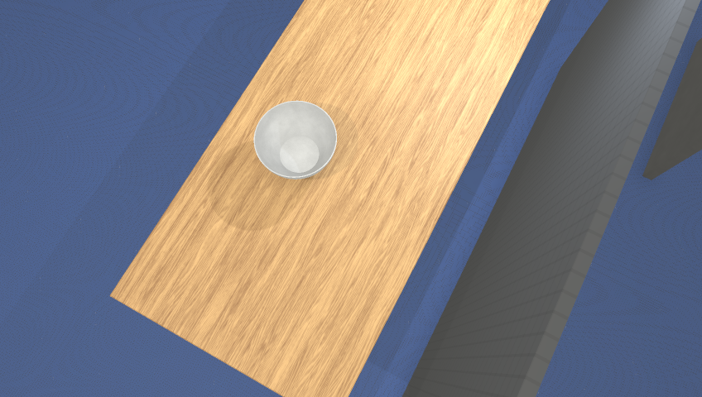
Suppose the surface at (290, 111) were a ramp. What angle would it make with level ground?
approximately 71°
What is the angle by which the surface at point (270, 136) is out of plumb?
approximately 27°
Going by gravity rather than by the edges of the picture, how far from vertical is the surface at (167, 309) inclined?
approximately 90°
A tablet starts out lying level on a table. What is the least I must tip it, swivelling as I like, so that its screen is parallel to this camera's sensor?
approximately 17°
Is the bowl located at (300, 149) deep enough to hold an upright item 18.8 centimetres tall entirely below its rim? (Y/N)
N
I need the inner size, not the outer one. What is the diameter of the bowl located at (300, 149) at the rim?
approximately 16.8 centimetres
